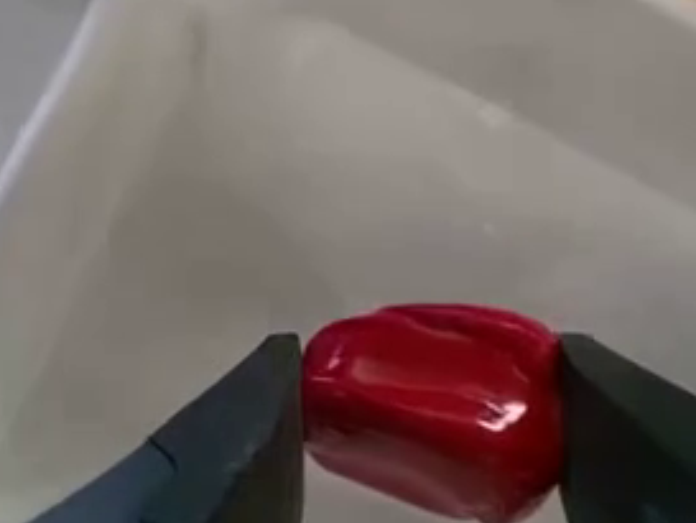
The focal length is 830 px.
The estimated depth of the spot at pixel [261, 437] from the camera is 7.5 centimetres.
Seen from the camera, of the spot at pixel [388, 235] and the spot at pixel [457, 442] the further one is the spot at pixel [388, 235].
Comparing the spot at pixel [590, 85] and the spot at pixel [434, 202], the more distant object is the spot at pixel [434, 202].
